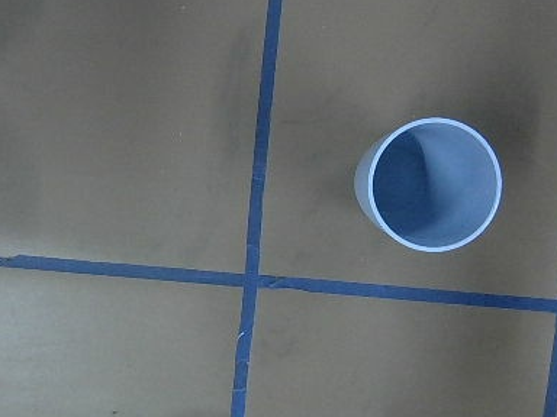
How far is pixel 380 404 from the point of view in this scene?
51.3 cm

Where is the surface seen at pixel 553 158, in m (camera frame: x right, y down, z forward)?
(0.201, -0.036, 0.510)

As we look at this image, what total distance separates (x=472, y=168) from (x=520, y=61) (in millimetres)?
123

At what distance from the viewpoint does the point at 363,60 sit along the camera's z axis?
0.495 m

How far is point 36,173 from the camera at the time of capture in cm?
48.3

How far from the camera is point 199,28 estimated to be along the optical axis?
0.485 metres

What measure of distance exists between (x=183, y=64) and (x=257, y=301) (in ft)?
0.598

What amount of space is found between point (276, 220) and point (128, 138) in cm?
12.4

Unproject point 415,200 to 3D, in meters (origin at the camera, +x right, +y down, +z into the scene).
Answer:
(0.100, -0.006, 0.501)

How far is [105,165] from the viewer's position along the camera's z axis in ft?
1.595

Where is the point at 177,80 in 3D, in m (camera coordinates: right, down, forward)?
(-0.073, -0.093, 0.486)

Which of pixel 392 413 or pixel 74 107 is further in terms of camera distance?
pixel 392 413

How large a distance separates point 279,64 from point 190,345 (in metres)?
0.217

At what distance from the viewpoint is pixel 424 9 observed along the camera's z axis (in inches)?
19.53

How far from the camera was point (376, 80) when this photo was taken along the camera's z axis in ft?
1.630

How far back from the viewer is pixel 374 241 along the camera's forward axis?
1.655 ft

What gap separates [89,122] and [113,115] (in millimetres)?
19

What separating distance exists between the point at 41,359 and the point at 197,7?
0.284 metres

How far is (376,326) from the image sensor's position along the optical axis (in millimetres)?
508

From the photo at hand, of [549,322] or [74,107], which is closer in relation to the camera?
[74,107]
